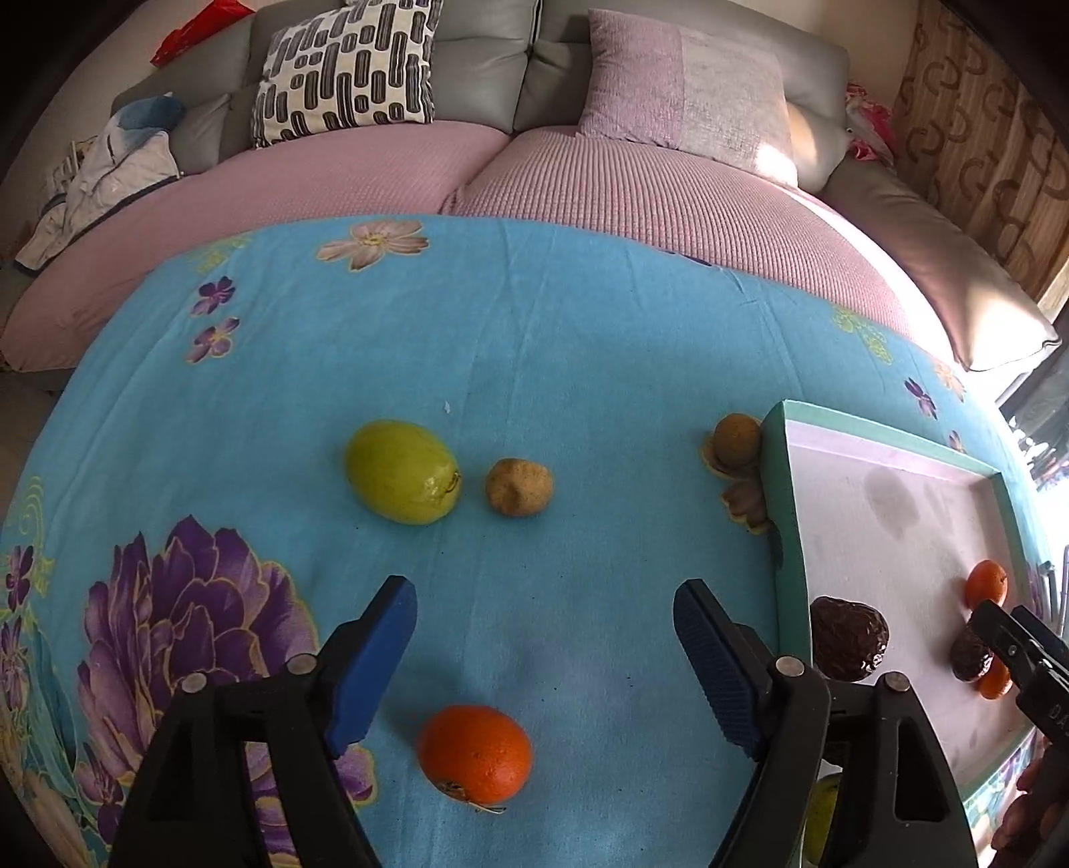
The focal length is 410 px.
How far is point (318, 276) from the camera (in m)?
0.232
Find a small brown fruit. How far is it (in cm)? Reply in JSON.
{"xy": [518, 486], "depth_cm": 15.2}
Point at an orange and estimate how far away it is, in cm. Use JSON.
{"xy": [473, 752], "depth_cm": 9.5}
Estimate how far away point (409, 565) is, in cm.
14.8
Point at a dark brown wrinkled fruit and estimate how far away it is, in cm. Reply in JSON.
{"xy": [852, 634], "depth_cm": 11.8}
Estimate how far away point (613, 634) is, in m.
0.142
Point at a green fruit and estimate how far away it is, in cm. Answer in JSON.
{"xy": [402, 471], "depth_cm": 14.0}
